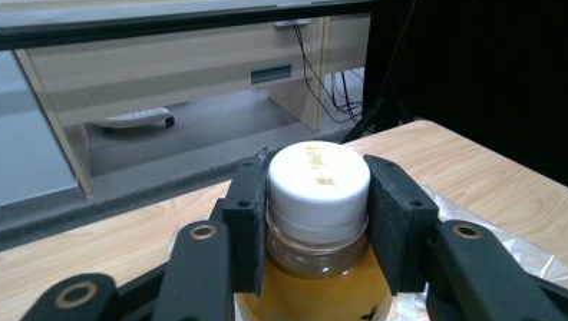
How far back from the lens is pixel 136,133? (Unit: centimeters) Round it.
176 cm.
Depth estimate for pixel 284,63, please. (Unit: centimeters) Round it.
149 cm.
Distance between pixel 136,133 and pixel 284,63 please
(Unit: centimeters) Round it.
93 cm.
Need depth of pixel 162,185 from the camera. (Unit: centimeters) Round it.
139 cm.
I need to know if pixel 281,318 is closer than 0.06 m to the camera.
No.
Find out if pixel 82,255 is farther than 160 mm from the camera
Yes.
